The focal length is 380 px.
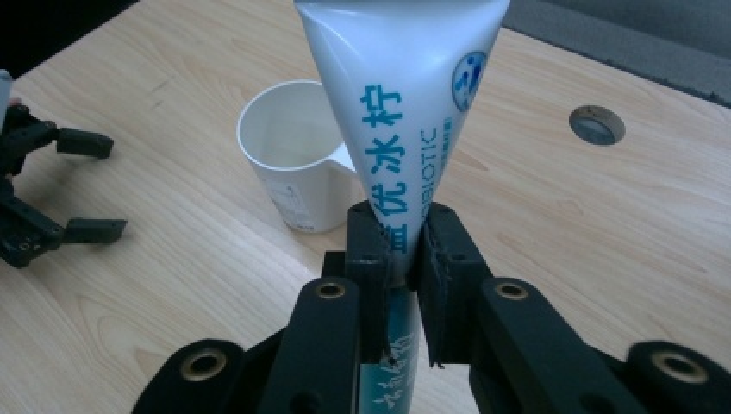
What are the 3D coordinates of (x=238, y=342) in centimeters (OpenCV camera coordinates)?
(-9.0, 9.7, 26.7)

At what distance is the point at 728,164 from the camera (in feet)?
1.065

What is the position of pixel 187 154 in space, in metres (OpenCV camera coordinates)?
(-0.168, -0.050, 0.354)

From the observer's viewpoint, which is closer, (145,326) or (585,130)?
(145,326)

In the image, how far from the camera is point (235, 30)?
0.443 meters

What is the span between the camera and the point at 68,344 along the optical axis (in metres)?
0.270

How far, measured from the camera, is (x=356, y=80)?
0.216 feet

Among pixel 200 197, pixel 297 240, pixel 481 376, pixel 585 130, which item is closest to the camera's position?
pixel 481 376

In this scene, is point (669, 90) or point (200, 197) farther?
point (669, 90)

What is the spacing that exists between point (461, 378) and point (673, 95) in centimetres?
34.7

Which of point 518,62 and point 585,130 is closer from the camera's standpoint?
point 585,130

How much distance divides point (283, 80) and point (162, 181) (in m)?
0.159

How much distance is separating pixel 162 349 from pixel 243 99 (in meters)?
0.245

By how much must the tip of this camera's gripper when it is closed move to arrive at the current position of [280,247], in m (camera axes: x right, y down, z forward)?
(-0.077, 0.026, 0.190)

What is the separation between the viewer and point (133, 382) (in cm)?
25.6

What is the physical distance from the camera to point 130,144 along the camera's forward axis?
364 millimetres

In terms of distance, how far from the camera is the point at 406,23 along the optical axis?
62mm

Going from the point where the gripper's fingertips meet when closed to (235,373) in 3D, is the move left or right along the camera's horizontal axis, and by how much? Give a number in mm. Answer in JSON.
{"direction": "left", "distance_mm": 28}

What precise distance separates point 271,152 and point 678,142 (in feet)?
1.181

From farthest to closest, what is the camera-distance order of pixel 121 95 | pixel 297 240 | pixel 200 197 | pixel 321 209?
pixel 121 95, pixel 200 197, pixel 297 240, pixel 321 209

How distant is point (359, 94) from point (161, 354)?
10.79 inches

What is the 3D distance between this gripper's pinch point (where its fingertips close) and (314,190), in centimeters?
13.8

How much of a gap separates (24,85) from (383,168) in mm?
519

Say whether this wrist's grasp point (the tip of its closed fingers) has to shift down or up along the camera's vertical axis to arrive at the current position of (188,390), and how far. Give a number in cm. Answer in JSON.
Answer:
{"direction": "down", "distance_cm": 1.9}

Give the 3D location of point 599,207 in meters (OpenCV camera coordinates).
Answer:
(0.194, 0.001, 0.309)

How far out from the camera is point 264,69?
0.407 m

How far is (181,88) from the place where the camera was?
39.8 cm
